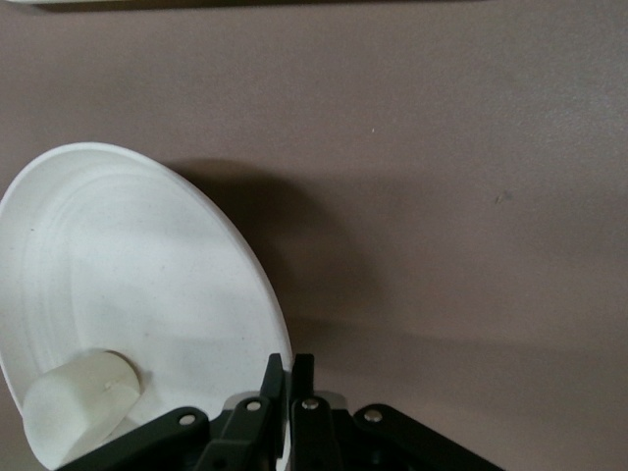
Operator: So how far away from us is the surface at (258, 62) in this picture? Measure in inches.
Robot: It's 7.2 in away.
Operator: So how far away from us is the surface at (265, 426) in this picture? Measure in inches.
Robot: It's 4.2 in away.
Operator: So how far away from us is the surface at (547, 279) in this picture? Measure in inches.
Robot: It's 6.5 in away.
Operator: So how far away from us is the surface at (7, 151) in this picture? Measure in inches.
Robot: It's 9.3 in away.
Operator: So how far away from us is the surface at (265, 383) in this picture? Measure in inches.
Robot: It's 5.3 in away.
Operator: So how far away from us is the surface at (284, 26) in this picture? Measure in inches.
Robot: It's 6.9 in away.
